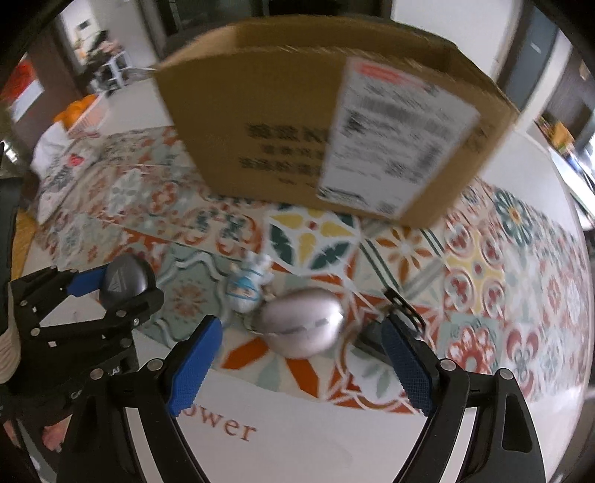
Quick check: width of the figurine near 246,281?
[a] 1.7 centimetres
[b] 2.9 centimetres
[b] 2.9 centimetres

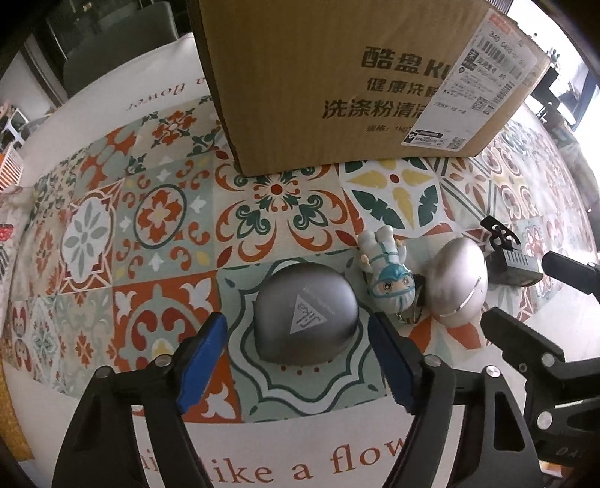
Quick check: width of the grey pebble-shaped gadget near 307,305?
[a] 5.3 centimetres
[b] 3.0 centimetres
[a] 5.3 centimetres

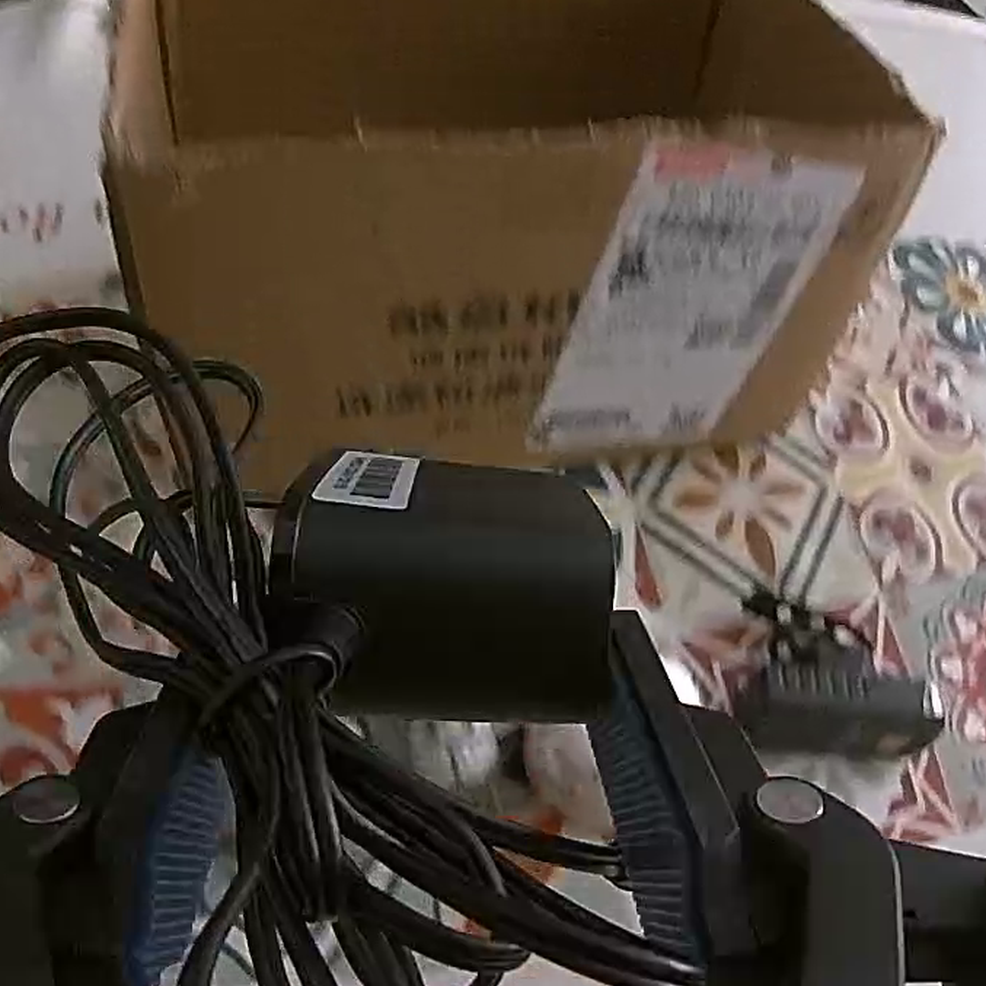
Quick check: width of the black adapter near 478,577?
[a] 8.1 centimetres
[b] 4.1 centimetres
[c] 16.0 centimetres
[b] 4.1 centimetres

